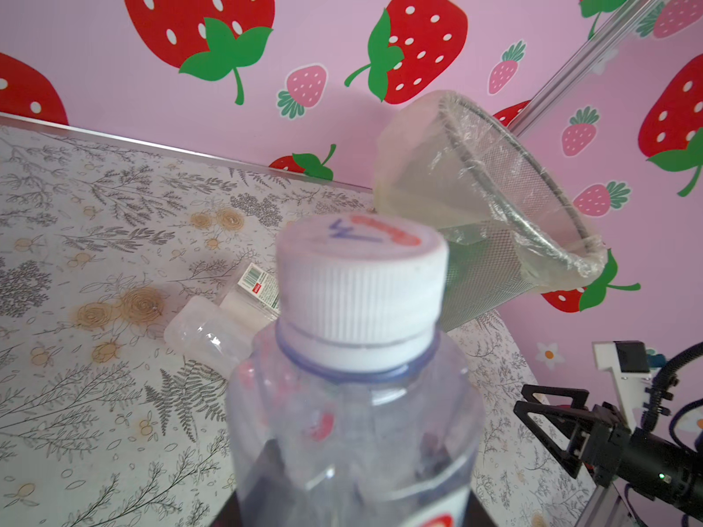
ok so the surface at <501, 25> and the surface at <639, 419>, which one is further away from the camera in this shot
surface at <501, 25>

how far the surface at <501, 25> from the surface at <639, 419>
[inches]
23.8

how far the surface at <30, 229> from the surface at <318, 207>
[inches]
15.2

